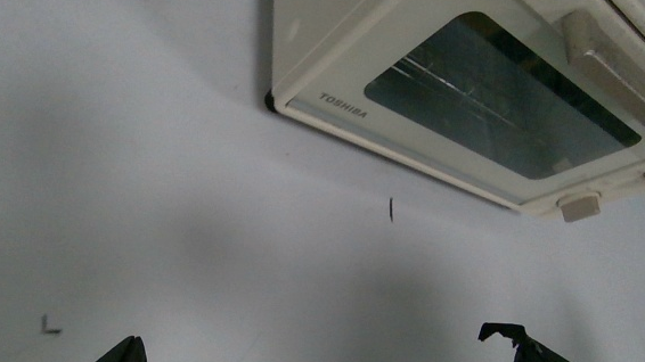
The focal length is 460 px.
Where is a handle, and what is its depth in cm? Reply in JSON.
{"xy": [595, 55], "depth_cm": 20.5}
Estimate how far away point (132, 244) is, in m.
0.25
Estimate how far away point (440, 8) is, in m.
0.21
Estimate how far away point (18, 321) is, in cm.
20.4
